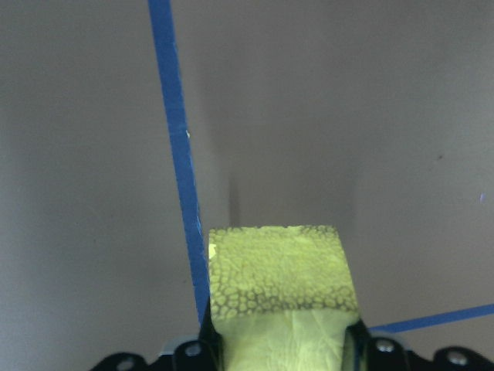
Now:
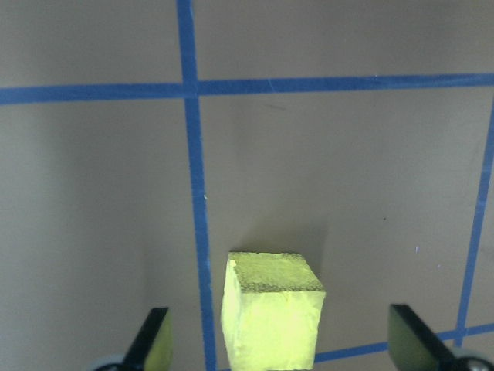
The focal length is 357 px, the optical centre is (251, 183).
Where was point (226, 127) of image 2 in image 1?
[209, 25]
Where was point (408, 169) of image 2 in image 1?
[476, 85]
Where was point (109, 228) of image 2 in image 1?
[57, 182]
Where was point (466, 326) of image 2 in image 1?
out of view
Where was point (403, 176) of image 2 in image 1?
[468, 96]
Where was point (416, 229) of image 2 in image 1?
[482, 170]
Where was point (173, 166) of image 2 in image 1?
[136, 89]
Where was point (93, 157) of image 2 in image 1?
[17, 79]
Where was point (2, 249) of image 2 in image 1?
out of view
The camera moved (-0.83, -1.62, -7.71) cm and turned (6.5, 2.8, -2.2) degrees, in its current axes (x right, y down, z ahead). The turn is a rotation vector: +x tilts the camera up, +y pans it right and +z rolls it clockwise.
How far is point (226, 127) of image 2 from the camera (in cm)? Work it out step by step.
Same point in image 1: (209, 25)
Lens distortion: small
Corrected for the turn = (209, 25) rotated by (-6.5, -2.8, 2.2) degrees = (198, 69)
Parallax in y = 69 - 127 = -58 px
Pixels from centre = 69 - 183 = -114 px
Depth = (focal length * move down - pixels from centre * move ahead) / parallax = (357 * (-1.62) - (-114) * (-7.71)) / (-58) = (-578.34 - 878.94) / (-58) = -1457.28 / (-58) = 25.1 cm
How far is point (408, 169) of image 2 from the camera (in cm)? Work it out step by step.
Same point in image 1: (476, 85)
Lens distortion: small
Corrected for the turn = (476, 85) rotated by (-6.5, -2.8, 2.2) degrees = (450, 137)
Parallax in x = 450 - 408 = 42 px
Pixels from centre = 450 - 251 = 199 px
Depth = (focal length * move right - pixels from centre * move ahead) / parallax = (357 * (-0.83) - 199 * (-7.71)) / 42 = (-296.31 - (-1534.29)) / 42 = 1237.98 / 42 = 29.5 cm
